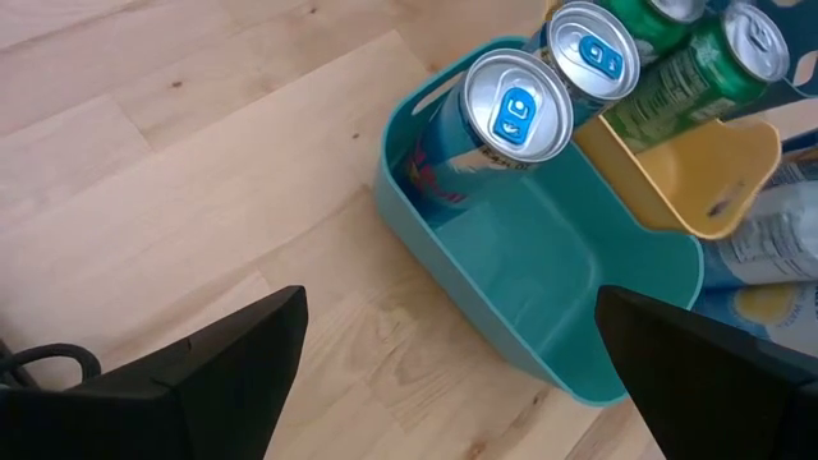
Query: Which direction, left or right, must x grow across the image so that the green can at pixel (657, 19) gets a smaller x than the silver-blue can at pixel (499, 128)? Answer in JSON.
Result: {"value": "left"}
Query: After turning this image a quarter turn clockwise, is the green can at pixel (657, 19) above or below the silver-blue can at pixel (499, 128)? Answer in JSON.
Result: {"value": "below"}
